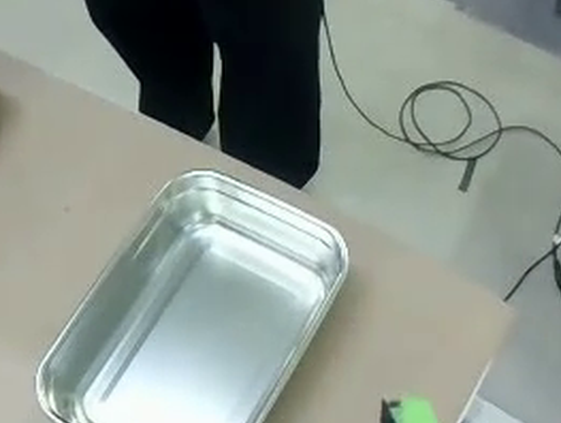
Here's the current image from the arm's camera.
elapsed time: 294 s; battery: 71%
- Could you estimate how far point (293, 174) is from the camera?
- Around 140 centimeters.
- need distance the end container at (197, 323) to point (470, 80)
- Around 141 centimeters.
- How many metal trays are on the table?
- One metal tray
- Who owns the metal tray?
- I can't tell from the photo who owns the tray.
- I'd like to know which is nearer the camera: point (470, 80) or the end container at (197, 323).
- The end container at (197, 323).
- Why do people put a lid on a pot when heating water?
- A lid keeps heat and steam in, so the water boils faster.
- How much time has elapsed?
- The elapsed time is 294 s.
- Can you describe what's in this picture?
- An empty, shiny metal tray sits on a light brown table, with a person in dark trousers standing behind it, a coiled black cable on the floor and a bit of something green at the bottom edge.
